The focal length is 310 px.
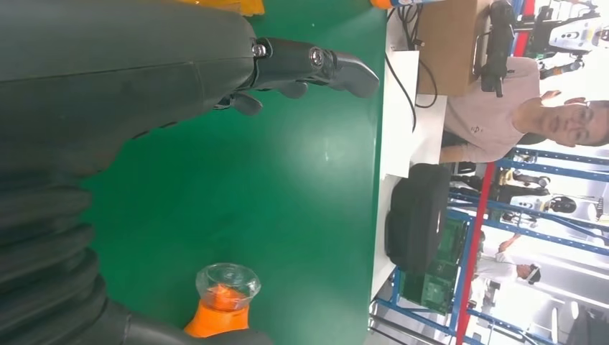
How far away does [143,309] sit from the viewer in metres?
0.264
